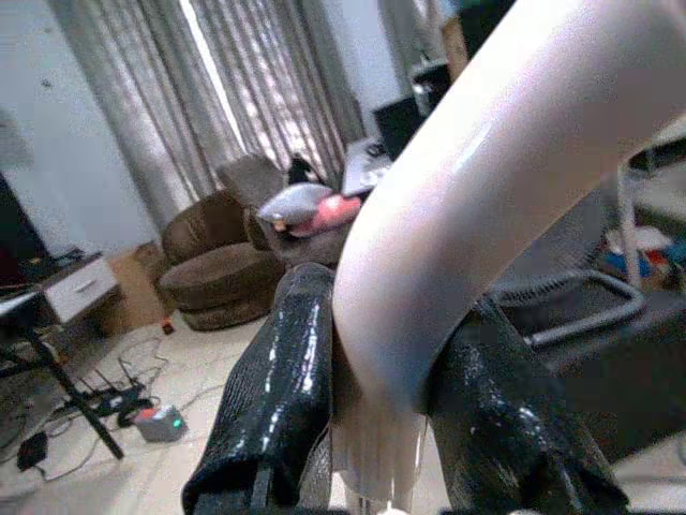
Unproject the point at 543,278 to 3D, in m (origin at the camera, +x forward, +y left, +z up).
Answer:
(0.866, -0.406, -0.051)

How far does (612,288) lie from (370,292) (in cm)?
102.2

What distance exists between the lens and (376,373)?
0.07m

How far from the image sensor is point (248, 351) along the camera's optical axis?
0.07 meters

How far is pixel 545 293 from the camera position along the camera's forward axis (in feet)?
2.85

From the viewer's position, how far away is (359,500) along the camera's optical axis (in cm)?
9.4

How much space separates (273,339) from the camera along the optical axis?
6.4cm

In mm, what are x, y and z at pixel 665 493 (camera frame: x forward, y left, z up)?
(840, -629, -468)

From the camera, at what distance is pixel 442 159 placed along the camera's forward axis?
0.06 meters

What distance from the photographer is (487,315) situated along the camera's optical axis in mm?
69

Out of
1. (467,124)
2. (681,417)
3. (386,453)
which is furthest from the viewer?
(681,417)

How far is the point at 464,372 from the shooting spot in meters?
0.06

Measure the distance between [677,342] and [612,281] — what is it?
6.20 inches

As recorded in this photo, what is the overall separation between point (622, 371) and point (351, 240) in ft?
3.14

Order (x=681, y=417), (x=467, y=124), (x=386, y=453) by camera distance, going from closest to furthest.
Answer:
1. (x=467, y=124)
2. (x=386, y=453)
3. (x=681, y=417)

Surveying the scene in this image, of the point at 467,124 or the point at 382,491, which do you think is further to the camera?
the point at 382,491

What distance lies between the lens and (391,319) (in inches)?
2.59

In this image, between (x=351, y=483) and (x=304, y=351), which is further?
(x=351, y=483)

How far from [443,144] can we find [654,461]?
1115mm

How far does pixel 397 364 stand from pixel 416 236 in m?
0.02

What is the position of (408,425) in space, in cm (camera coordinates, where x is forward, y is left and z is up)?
(7.6, -1.2, -3.1)

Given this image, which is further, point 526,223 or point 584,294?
point 584,294
